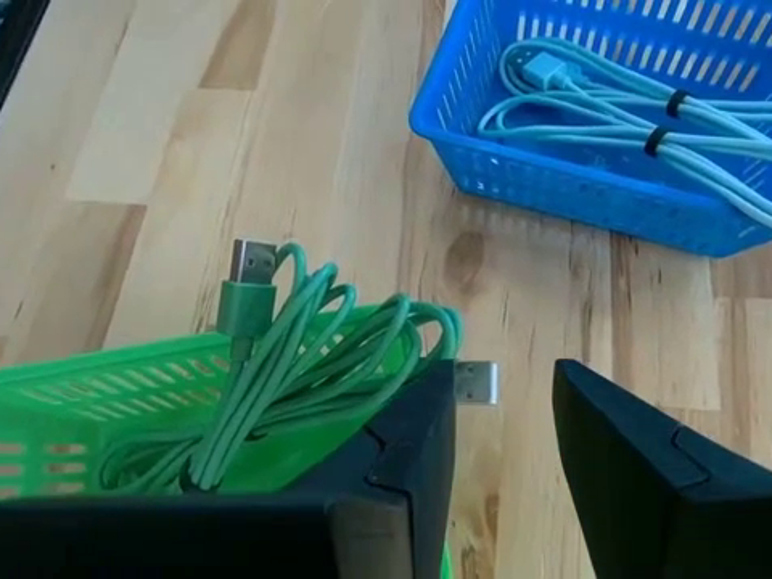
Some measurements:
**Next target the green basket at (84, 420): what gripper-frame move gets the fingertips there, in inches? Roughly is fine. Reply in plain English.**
Move the gripper 6 inches to the left, 2 inches down and 3 inches forward.

